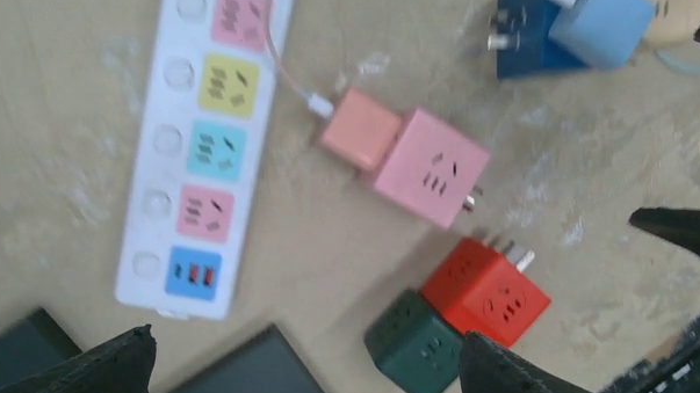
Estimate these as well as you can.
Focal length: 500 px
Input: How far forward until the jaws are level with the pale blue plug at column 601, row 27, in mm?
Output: 207 mm along the approach axis.
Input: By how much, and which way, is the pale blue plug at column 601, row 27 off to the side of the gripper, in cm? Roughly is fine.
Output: Probably 16 cm to the right.
